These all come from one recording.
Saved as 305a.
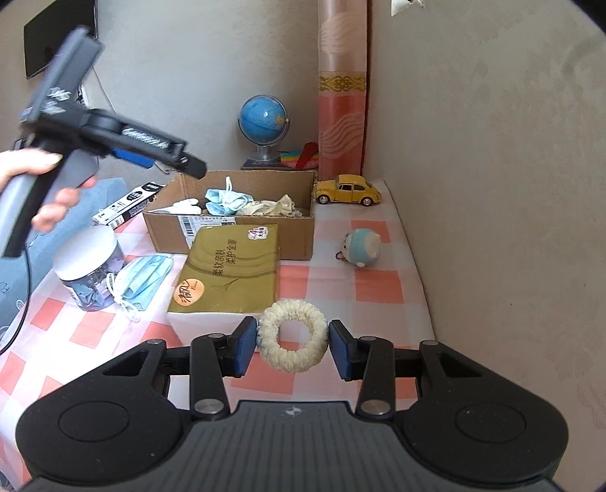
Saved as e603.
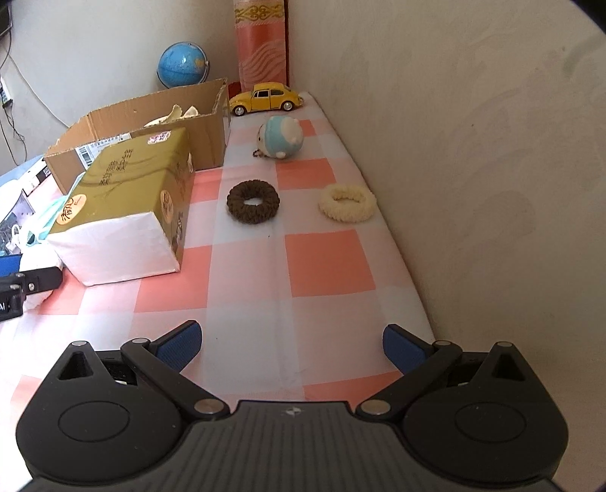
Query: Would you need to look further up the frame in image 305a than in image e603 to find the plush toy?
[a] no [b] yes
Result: a
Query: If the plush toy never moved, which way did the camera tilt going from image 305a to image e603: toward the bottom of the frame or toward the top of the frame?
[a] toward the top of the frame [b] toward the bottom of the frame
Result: b
